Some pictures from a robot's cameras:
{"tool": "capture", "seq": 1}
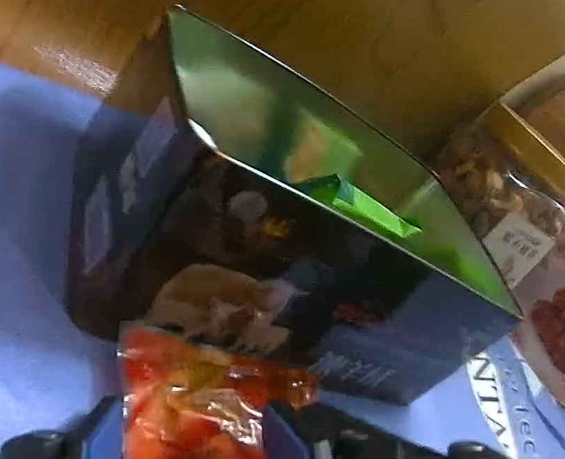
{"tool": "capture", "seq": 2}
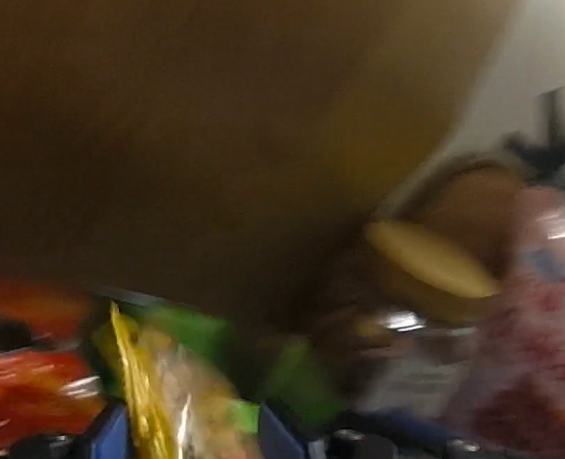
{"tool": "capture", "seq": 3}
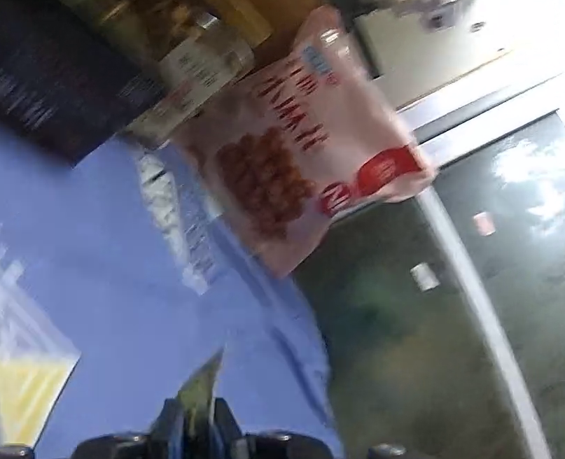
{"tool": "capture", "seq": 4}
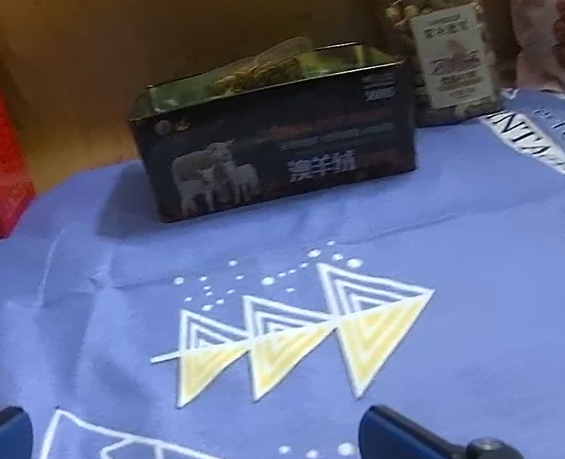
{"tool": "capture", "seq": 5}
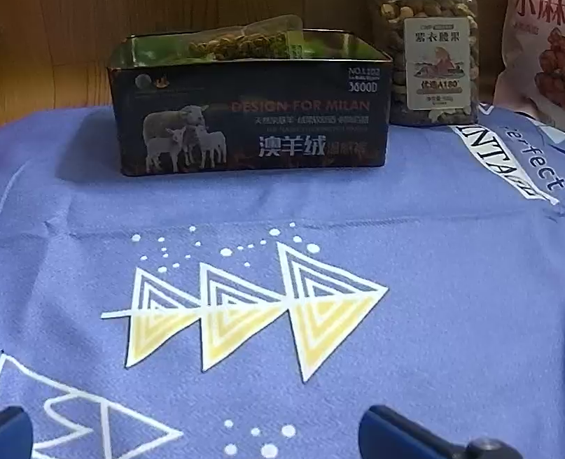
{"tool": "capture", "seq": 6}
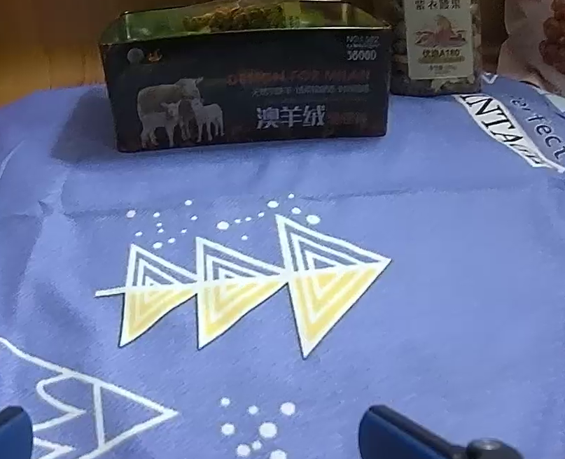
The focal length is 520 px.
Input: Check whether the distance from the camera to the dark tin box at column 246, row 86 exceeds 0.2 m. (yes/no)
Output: yes
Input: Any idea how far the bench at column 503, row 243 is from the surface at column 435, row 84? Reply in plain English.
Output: 0.228 m
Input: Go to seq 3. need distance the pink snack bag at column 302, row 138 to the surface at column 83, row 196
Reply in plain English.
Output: I get 0.280 m.
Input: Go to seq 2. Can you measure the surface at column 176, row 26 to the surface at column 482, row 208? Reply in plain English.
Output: Roughly 0.263 m.
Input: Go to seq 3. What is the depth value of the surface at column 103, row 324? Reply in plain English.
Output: It's roughly 0.256 m from the lens.
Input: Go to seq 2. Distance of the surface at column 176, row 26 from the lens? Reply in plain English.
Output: It's 0.226 m away.
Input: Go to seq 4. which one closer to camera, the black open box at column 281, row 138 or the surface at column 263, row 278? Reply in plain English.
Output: The surface at column 263, row 278 is in front.
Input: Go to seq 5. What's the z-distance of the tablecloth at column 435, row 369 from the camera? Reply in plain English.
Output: I'd say 0.235 m.
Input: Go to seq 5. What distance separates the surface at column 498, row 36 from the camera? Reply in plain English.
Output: It's roughly 0.524 m from the lens.
